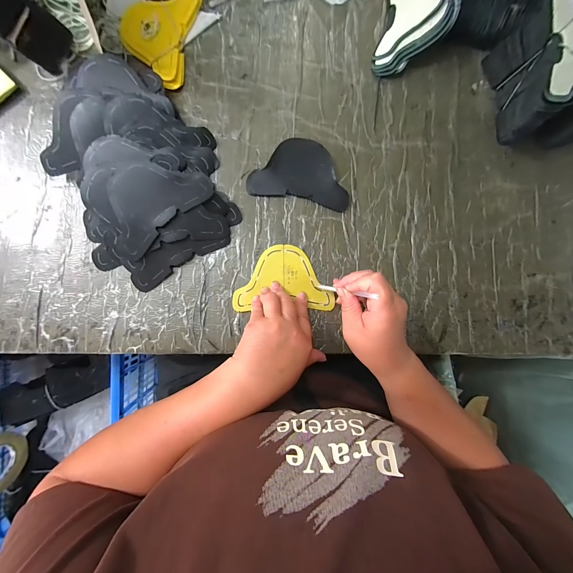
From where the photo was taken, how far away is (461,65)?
0.392 m

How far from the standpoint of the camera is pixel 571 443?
0.544m

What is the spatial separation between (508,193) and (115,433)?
598 millimetres

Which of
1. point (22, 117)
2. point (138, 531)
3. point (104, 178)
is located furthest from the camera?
point (22, 117)

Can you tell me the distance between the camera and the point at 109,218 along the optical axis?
0.318m

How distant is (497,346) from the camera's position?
0.374 m

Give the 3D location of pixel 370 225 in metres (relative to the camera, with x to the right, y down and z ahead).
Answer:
(0.119, -0.087, 0.374)

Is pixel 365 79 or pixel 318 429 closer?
pixel 318 429

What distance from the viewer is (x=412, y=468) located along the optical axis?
0.738 feet

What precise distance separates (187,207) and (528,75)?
469mm

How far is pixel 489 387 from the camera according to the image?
0.745 m

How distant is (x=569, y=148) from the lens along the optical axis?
38.7cm

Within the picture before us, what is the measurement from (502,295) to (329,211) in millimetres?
274

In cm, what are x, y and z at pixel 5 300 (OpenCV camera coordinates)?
(-35.7, 1.8, 33.0)

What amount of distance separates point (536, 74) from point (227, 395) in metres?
0.525

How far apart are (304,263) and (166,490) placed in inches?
10.76

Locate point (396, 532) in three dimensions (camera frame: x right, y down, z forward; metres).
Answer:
(0.077, 0.172, 0.186)

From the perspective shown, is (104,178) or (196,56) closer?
(104,178)

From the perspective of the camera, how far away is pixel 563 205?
1.248 ft

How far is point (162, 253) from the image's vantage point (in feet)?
1.111

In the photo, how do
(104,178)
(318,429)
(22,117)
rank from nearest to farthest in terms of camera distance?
(318,429)
(104,178)
(22,117)

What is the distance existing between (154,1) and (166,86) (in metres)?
0.122

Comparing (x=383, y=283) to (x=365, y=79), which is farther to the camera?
(x=365, y=79)
